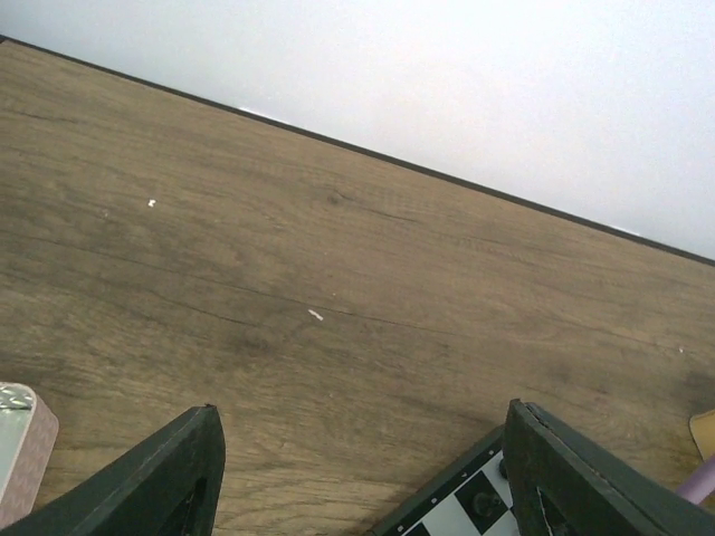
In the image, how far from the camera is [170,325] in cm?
33.7

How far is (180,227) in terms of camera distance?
393 millimetres

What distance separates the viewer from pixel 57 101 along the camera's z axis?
436 millimetres

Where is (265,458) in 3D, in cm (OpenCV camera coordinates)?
(-6.7, 13.0, 30.3)

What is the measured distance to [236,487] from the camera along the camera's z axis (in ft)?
0.943

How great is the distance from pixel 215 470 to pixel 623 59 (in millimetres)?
541

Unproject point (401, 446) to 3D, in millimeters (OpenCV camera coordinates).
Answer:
(31, 135, 337)

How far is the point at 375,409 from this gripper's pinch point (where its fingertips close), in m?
0.264

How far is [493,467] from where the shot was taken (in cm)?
33.2

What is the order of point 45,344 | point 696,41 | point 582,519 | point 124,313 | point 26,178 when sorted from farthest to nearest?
point 696,41 → point 26,178 → point 124,313 → point 45,344 → point 582,519

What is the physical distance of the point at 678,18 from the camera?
16.50 inches

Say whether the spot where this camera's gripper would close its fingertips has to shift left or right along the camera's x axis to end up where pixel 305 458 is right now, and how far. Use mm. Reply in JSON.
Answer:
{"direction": "left", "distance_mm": 41}

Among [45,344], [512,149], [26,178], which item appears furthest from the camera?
[512,149]

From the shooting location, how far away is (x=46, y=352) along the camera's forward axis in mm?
300

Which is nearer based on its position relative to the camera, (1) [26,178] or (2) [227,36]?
(1) [26,178]

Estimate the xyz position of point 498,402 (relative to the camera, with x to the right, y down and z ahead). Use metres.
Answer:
(0.121, 0.116, 0.387)

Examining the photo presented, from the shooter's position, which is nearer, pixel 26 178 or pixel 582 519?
pixel 582 519

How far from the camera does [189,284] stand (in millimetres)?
363

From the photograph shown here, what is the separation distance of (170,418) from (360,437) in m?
0.137

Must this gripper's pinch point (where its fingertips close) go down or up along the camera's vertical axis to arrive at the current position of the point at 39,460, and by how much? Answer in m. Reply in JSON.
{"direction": "down", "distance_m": 0.075}

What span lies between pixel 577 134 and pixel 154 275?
1.617ft

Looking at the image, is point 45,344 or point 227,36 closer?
point 45,344

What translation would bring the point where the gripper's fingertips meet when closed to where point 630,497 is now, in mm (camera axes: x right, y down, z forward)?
(34, -5, -39)

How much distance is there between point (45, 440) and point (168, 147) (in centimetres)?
29.5

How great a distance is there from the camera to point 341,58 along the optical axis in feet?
1.568

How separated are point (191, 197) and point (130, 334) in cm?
15.0

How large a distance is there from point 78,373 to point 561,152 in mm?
557
